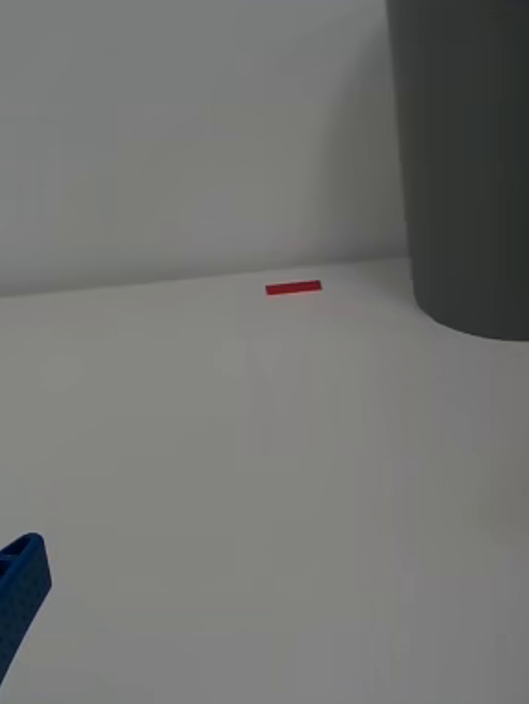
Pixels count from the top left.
Out of point (448, 205) and point (76, 207), which one is the farther away?

My answer is point (76, 207).

Which one is less deep in the scene, point (487, 10) or point (258, 424)?

Pretty sure it's point (487, 10).

camera distance: point (306, 61) less than point (445, 526)? (Y/N)

N

Is point (478, 511) out past 600 mm from the camera? (Y/N)

N

